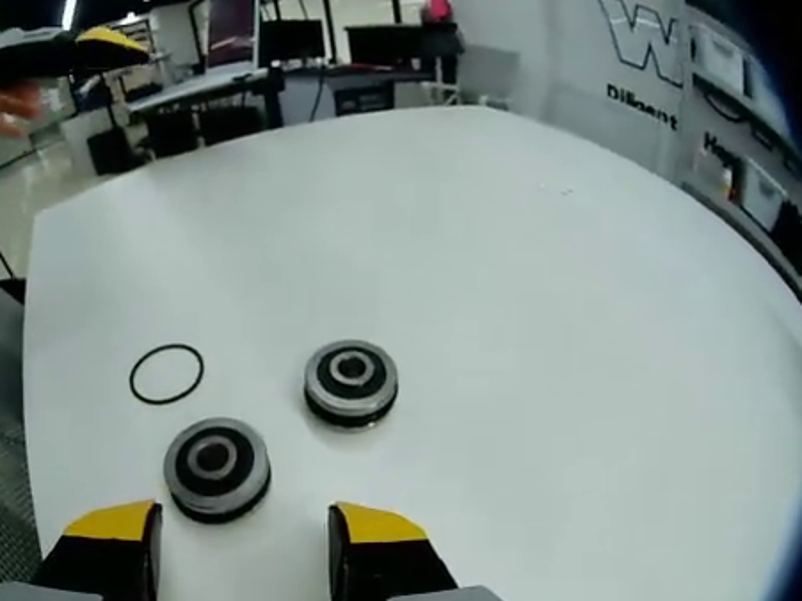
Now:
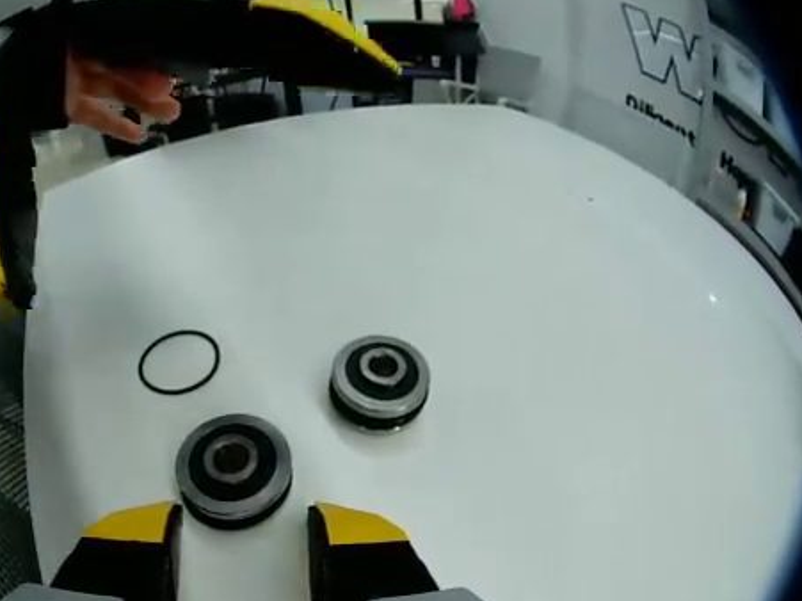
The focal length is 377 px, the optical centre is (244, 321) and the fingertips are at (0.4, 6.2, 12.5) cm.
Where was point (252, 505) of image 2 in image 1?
[233, 499]
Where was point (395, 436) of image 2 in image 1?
[366, 432]
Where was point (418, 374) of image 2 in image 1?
[386, 374]
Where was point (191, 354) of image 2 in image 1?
[177, 366]
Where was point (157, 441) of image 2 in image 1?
[147, 446]
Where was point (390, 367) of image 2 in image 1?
[358, 368]
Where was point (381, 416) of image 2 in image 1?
[352, 415]
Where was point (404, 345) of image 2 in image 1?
[373, 348]
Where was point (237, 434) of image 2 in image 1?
[218, 436]
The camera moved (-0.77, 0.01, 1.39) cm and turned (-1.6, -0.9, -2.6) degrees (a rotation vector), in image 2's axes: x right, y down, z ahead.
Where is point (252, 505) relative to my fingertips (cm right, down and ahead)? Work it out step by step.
In image 1: (233, 499)
Lens distortion: too large to triangulate
Estimated depth ≈ 11.4 cm
Right of the camera ≈ 0.3 cm
Down from the camera ≈ 6.1 cm
From the fingertips = (right, down, depth) - fingertips = (0.3, 6.1, 11.4) - (0.4, 6.2, 12.5) = (-0.1, -0.1, -1.1) cm
Between the fingers? yes
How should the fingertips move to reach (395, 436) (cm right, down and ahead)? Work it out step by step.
In image 1: (366, 432)
Lens distortion: too large to triangulate
Estimated depth ≈ 14.2 cm
Right of the camera ≈ 6.3 cm
Down from the camera ≈ 4.8 cm
From the fingertips = (right, down, depth) - fingertips = (6.3, 4.8, 14.2) - (0.4, 6.2, 12.5) = (5.9, -1.4, 1.7) cm
Between the fingers? no
